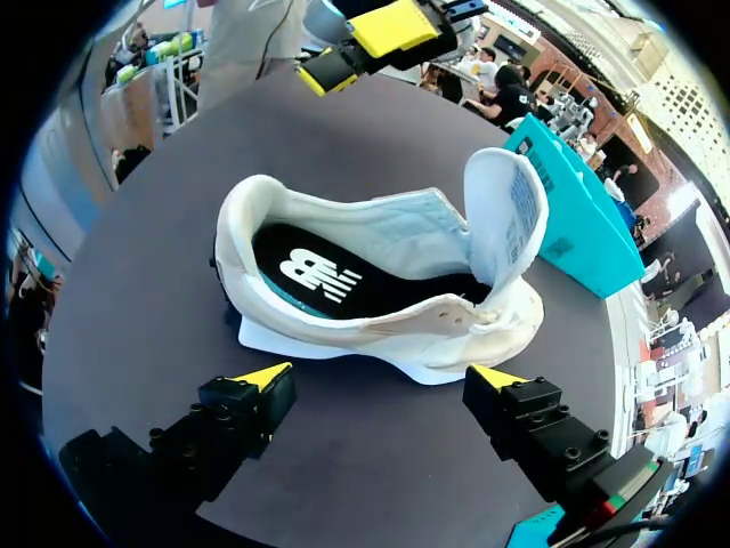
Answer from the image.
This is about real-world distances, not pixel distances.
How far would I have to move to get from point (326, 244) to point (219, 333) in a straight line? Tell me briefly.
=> It's about 4.6 inches.
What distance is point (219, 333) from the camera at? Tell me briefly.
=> I'd estimate 6.4 inches.
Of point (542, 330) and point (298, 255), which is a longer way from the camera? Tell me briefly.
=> I think point (542, 330).
